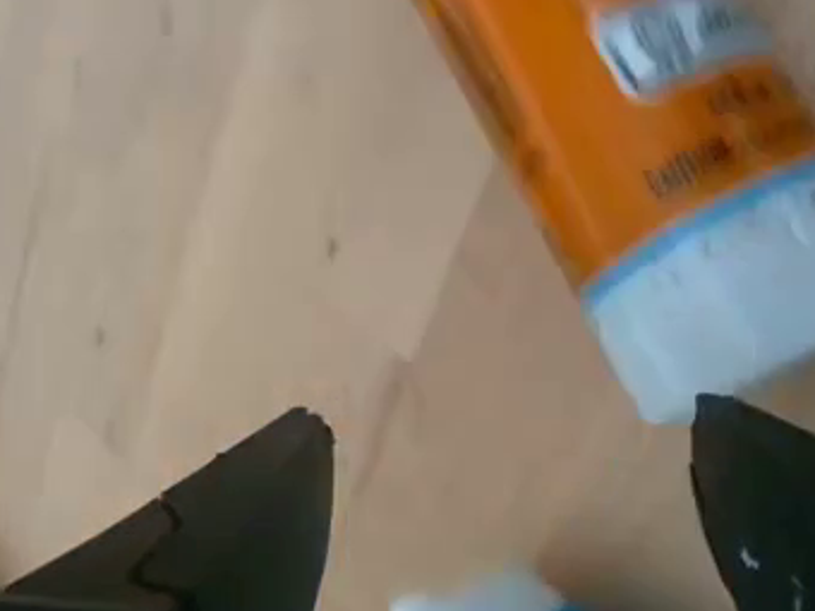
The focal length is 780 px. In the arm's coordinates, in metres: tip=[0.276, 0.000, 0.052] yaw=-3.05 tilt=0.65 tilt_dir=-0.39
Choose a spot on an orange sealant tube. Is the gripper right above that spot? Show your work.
Orange sealant tube: pixel (727, 243)
Where the gripper would land: (599, 378)
Offset right in the image ≈ 0.023 m
Offset up in the image ≈ 0.024 m
Image right, in the arm's axes = (cos(yaw), sin(yaw)) = (cos(-3.05), sin(-3.05)) = (-0.996, -0.091)
Image up, in the arm's axes = (-sin(yaw), cos(yaw)) = (0.091, -0.996)
Move = offset right * image right + offset up * image up = 0.023 * (-0.996, -0.091) + 0.024 * (0.091, -0.996) = (-0.021, -0.026) m
Goal = tip + move = (0.276, 0.000) + (-0.021, -0.026) = (0.255, -0.026) m
Length of the move = sqrt((-0.021)^2 + (-0.026)^2) = 0.033 m
Lined up (within 0.02 m)? 0.033 >= 0.02, so no
